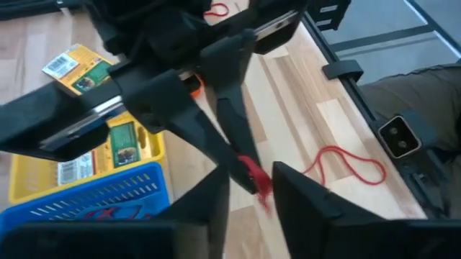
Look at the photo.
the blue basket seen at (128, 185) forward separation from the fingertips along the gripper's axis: 0.117 meters
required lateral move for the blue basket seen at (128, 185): left
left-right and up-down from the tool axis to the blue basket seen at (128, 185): left: 0.122 meters and down: 0.085 meters
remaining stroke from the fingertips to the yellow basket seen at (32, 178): 0.119 meters
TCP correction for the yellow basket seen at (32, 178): left: 0.225 meters and down: 0.077 meters
